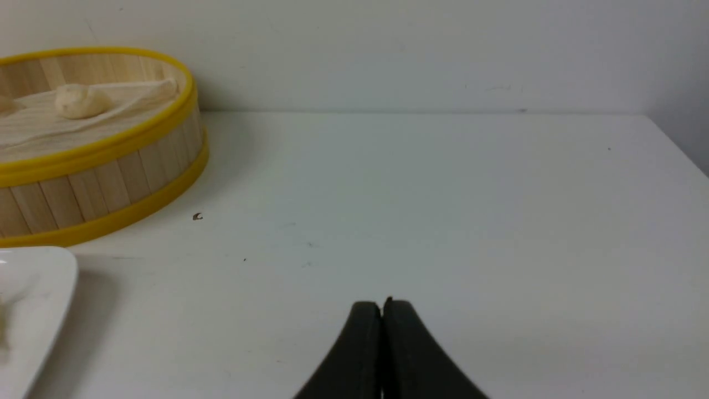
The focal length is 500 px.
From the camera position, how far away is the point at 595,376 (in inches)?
11.17

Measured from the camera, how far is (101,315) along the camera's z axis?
32.8 cm

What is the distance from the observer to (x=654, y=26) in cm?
50.6

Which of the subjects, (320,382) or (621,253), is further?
(621,253)

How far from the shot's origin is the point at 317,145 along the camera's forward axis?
1.695 feet

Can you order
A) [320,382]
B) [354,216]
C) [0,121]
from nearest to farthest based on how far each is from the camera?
[320,382] → [354,216] → [0,121]

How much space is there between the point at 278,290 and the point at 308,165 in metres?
0.171

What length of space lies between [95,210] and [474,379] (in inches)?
11.62

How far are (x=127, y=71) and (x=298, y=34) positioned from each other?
18.1 centimetres

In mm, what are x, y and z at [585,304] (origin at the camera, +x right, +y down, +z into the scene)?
(144, 63, 330)

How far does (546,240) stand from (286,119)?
0.319 metres

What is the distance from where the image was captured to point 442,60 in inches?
21.06

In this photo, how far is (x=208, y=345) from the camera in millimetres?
306

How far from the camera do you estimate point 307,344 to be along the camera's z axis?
0.305m

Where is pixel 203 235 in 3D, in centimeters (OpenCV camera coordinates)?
(-12.7, 2.1, 39.6)

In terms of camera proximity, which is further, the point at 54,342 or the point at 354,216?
the point at 354,216

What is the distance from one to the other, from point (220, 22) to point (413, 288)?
35.3 cm

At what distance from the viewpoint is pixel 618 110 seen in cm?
56.4

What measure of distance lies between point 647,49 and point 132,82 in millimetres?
535

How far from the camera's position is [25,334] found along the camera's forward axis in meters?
0.304

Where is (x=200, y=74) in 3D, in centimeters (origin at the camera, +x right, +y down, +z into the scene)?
(-18.2, -14.8, 55.8)

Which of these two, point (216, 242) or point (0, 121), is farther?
point (0, 121)

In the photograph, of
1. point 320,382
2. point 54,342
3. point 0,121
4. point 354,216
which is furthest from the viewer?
point 0,121
